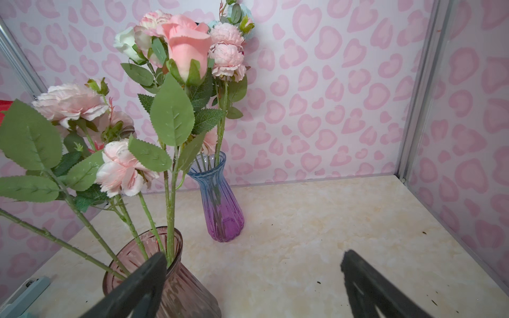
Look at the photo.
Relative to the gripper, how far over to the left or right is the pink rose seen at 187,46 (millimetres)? 61 millimetres left, approximately.
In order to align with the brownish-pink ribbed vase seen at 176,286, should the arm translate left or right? Left, no doubt.
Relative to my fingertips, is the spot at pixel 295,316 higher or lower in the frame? In the frame, the spot at pixel 295,316 appears lower than the fingertips.
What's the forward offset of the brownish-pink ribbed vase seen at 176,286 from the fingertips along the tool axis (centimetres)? Close to 8.7 centimetres.
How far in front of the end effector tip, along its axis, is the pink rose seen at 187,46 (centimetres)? About 14.0 centimetres along the axis.
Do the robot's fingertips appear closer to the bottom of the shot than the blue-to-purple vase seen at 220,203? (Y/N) Y.
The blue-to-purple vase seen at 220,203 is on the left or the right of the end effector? Left, I think.
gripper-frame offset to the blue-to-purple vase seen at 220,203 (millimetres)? It's 77 millimetres left, 203 millimetres down and 290 millimetres forward.
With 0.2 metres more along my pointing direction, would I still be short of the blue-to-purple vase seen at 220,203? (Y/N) Y.
